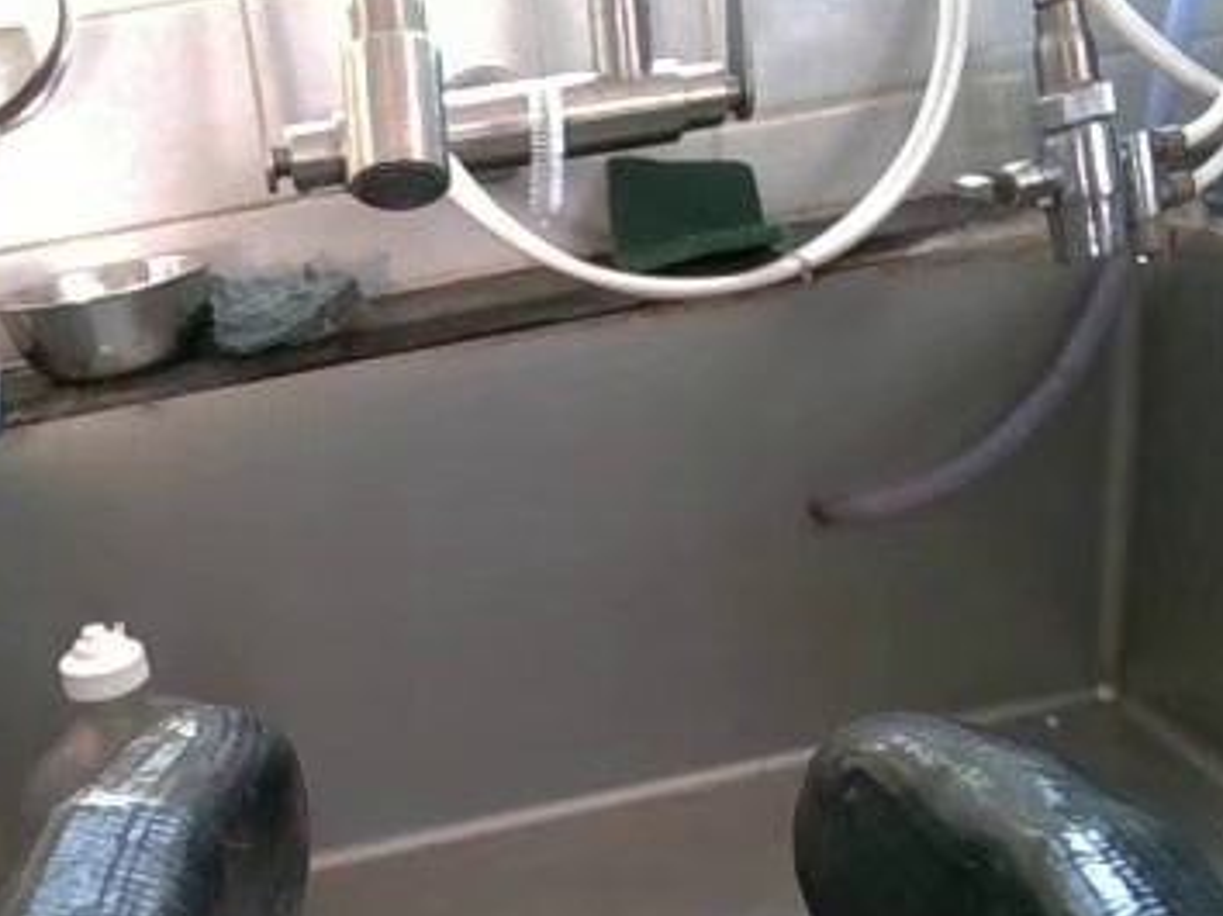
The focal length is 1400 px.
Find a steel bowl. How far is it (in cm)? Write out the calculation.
Location: (112, 316)
Endpoints: (7, 333), (206, 308)
Size in the image = sqrt((206 - 7)**2 + (333 - 308)**2) = 201 px
Actual size ~ 7.3 cm
Depth = focal length * actual size / size in the image = 1400 * 7.3 / 201 = 50.8 cm
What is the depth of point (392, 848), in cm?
61.2
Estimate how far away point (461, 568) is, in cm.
56.5
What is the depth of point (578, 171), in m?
0.55
